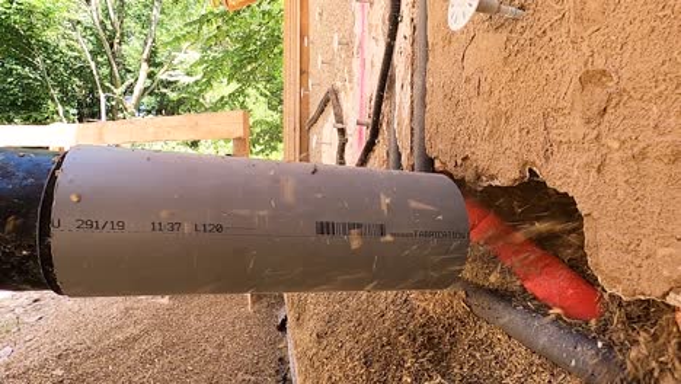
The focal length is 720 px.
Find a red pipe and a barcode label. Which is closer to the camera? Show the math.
Red pipe: at (534, 265), depth ~ 79.8 cm
Barcode label: at (349, 229), depth ~ 66.5 cm
Compare the depths: 66.5 < 79.8
Closer: barcode label
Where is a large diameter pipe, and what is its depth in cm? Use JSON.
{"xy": [249, 226], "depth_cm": 63.2}
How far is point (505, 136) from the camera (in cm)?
73.4
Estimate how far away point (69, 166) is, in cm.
60.4
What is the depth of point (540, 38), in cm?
66.4
